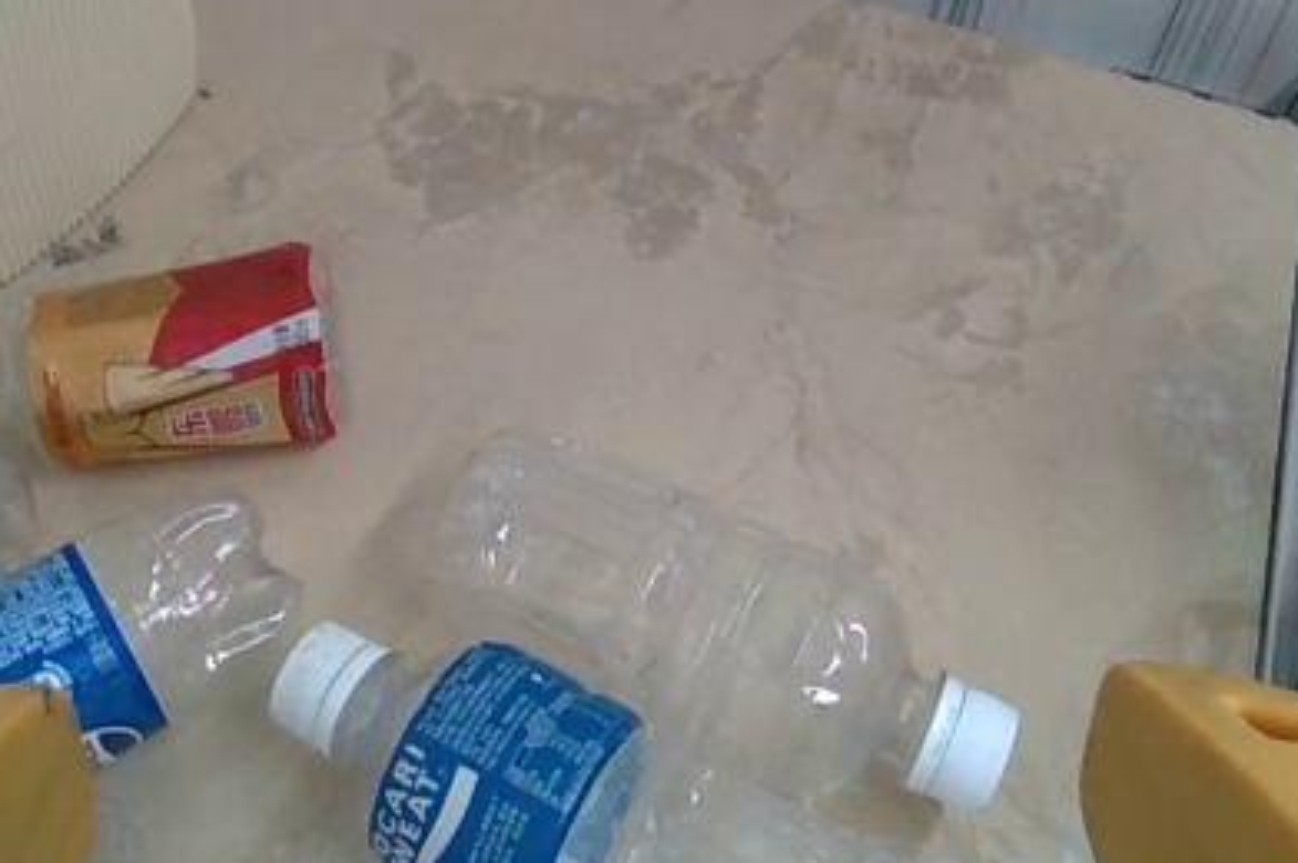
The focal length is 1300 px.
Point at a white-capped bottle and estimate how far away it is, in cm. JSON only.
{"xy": [751, 645], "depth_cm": 33.8}
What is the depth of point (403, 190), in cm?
53.2
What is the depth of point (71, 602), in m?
0.330
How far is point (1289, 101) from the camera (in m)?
0.655
